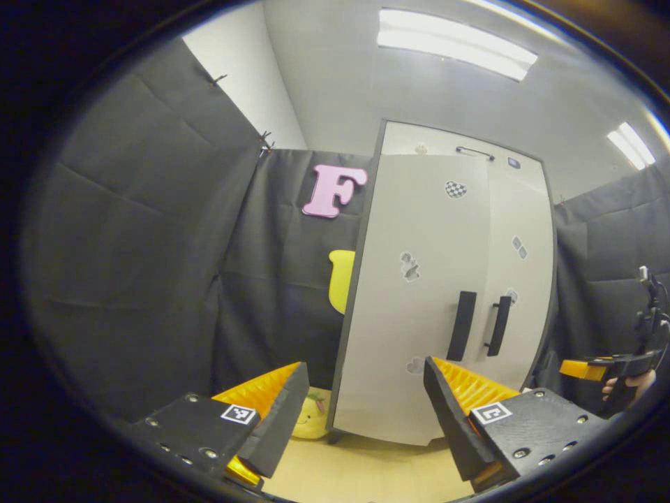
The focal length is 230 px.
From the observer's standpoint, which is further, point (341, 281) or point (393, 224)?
point (341, 281)

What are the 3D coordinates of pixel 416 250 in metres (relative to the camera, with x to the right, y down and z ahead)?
(0.169, -0.003, 0.443)

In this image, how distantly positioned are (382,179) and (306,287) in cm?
66.2

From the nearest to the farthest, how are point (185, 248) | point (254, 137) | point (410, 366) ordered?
1. point (410, 366)
2. point (185, 248)
3. point (254, 137)

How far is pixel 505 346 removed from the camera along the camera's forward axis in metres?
0.377

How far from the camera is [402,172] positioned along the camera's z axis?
0.493 metres

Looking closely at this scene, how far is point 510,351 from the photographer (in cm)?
37.3

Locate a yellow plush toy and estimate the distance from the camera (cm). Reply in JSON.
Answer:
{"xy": [307, 418], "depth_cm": 53.0}

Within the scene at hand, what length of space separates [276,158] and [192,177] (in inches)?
22.45

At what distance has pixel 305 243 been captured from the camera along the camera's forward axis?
1.038 meters

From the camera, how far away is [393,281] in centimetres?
44.9

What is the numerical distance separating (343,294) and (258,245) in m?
0.477

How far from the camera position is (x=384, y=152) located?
0.553 meters

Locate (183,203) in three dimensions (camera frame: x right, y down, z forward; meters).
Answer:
(-0.608, -0.211, 0.718)

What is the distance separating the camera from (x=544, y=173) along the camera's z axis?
0.445 metres

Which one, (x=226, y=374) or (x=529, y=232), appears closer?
(x=529, y=232)

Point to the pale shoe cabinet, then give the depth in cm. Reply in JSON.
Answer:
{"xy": [408, 230], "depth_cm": 45.7}

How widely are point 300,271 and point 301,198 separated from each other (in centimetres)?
41.4

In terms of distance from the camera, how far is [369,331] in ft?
1.454

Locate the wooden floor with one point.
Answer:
[366, 471]
